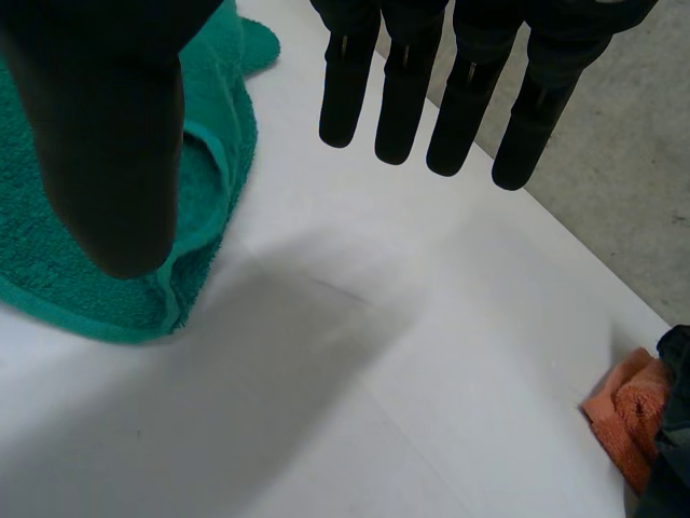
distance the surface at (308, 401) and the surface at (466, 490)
9.8 centimetres.
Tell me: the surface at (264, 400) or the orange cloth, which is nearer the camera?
The surface at (264, 400).
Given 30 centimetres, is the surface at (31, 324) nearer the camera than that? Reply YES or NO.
YES.
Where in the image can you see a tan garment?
Can't see any tan garment.
